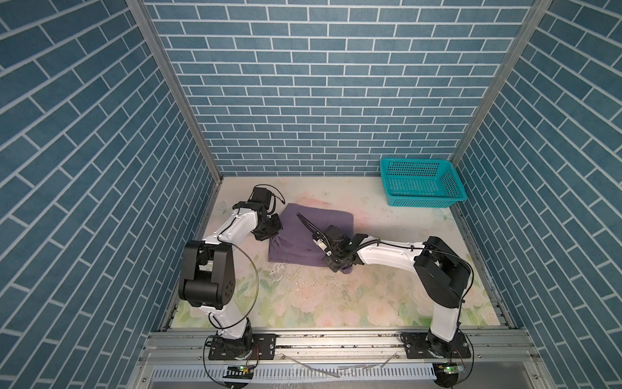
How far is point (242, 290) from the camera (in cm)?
86.8
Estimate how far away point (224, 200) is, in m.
1.135
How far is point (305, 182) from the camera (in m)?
1.226
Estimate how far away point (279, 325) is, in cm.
79.5
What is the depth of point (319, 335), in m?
0.787
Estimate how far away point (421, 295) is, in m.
0.861
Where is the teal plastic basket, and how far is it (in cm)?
(419, 175), 122.8 cm
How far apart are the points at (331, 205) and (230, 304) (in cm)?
64.7
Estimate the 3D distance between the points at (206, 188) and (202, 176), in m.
0.076
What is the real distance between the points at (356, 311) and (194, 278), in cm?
55.8
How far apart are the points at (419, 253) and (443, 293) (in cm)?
8.9
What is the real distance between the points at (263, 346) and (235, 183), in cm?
77.3
